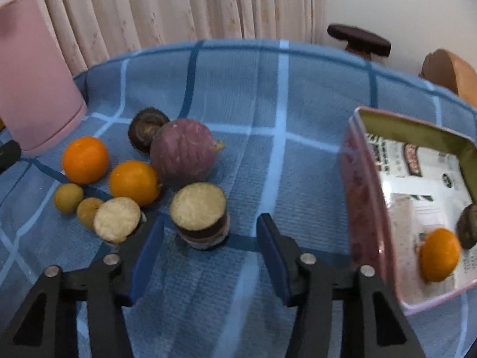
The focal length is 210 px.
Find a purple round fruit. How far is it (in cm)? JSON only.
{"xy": [183, 149], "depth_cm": 13.6}
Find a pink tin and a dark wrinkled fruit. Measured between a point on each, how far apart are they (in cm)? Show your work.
Pink tin: pixel (370, 191), depth ≈ 9.7 cm
Dark wrinkled fruit: pixel (145, 129), depth ≈ 18.5 cm
Offset across the image ≈ 15.9 cm
Depth offset = 18.5 − 9.7 = 8.8 cm
Distance = √(offset across the image² + depth offset²) = √(15.9² + 8.8²) = 18.2 cm
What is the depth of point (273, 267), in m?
0.079
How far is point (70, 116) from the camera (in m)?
0.255
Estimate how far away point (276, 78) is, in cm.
20.0
